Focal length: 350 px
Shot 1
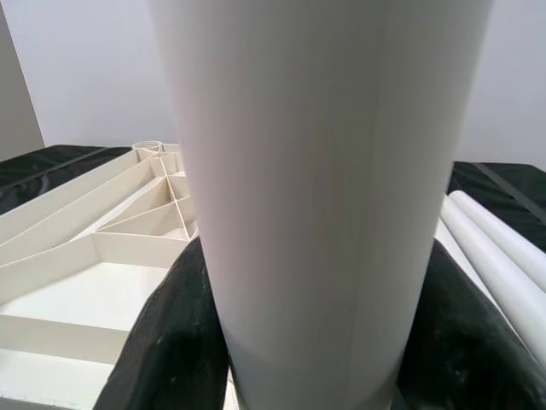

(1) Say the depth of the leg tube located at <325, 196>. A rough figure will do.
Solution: Roughly 51 millimeters from the viewpoint.
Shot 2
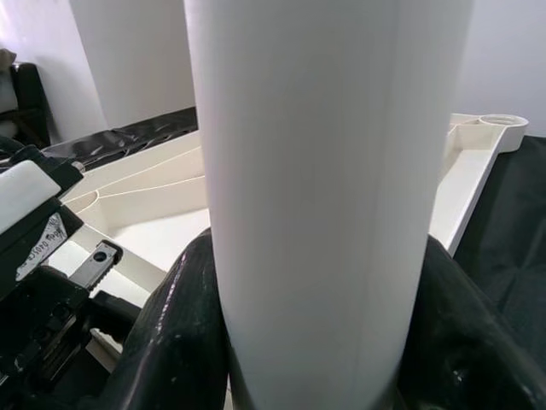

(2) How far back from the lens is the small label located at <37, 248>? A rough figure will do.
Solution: 102 millimeters from the camera.
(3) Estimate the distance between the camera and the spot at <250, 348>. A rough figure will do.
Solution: I'd estimate 58 millimeters.
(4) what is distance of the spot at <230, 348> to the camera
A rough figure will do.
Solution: That's 62 millimeters.
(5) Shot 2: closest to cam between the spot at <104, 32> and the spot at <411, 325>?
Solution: The nearer one is the spot at <411, 325>.
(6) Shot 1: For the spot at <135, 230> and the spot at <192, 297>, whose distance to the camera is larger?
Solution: It would be the spot at <135, 230>.
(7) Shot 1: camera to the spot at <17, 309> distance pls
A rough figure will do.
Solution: It's 248 millimeters away.
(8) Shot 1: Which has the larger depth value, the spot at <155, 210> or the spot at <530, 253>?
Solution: The spot at <155, 210>.
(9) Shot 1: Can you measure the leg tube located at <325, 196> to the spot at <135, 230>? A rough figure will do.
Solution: It's about 329 millimeters.
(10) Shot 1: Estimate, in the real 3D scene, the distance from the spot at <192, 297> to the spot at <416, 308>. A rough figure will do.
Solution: Around 40 millimeters.
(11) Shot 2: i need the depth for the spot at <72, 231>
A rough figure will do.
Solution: Approximately 110 millimeters.
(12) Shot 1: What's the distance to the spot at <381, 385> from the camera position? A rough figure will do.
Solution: Depth: 62 millimeters.
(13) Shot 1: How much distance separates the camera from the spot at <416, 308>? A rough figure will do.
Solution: The depth is 62 millimeters.
